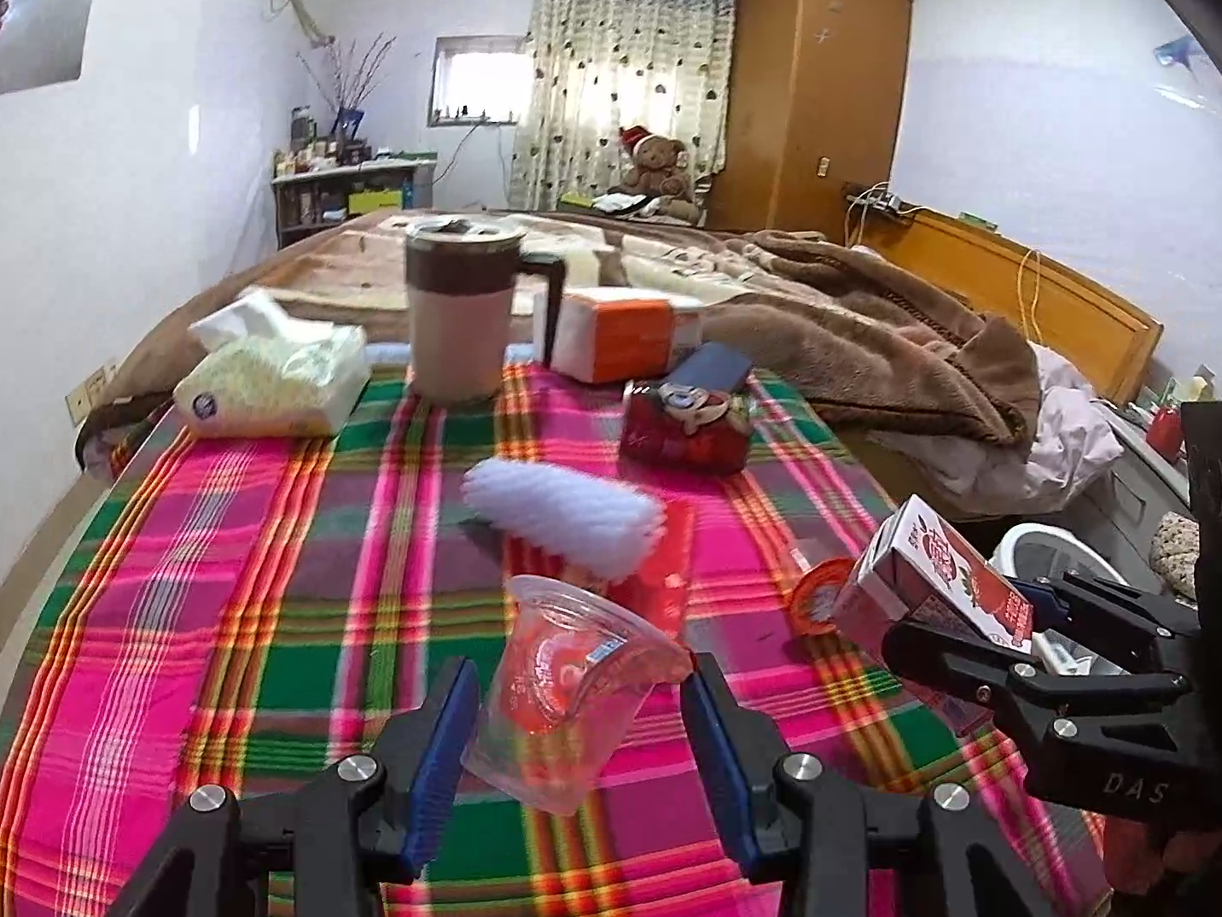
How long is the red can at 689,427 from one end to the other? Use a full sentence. The longest visible dimension of the red can at 689,427 is 0.08 metres.
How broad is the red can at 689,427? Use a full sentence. The span of the red can at 689,427 from edge to edge is 0.05 metres.
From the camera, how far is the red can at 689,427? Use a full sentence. The red can at 689,427 sits 0.32 metres from the camera.
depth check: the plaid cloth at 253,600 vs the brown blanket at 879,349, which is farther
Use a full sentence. Given the plaid cloth at 253,600 and the brown blanket at 879,349, the farther one from the lens is the brown blanket.
